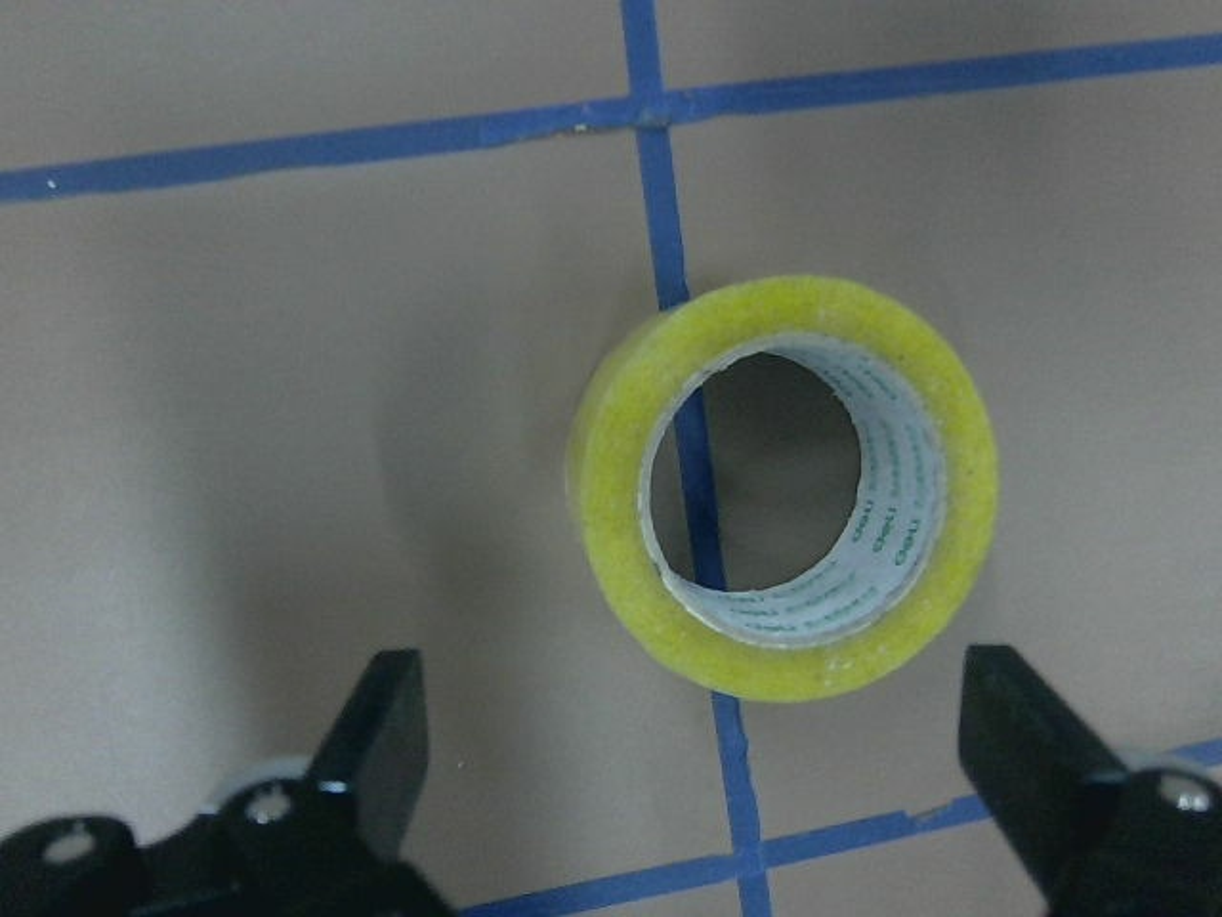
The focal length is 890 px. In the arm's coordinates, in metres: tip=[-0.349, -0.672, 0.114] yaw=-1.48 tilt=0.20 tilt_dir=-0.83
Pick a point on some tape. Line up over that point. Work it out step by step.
Tape: at (816, 635)
Going straight down, the gripper lands at: (638, 588)
Gap right in the picture ≈ 0.047 m
Gap up in the picture ≈ -0.015 m
Picture right, in the arm's axes = (cos(yaw), sin(yaw)) = (cos(-1.48), sin(-1.48)) = (0.091, -0.996)
Picture up, in the arm's axes = (-sin(yaw), cos(yaw)) = (0.996, 0.091)
Move = gap right · picture right + gap up · picture up = 0.047 · (0.091, -0.996) + (-0.015) · (0.996, 0.091) = (-0.011, -0.048) m
Goal = tip + move = (-0.349, -0.672) + (-0.011, -0.048) = (-0.360, -0.720) m
Distance to move = √((-0.011)² + (-0.048)²) = 0.049 m
Lined up before moving (within 0.02 m)? 0.049 ≥ 0.02, so no
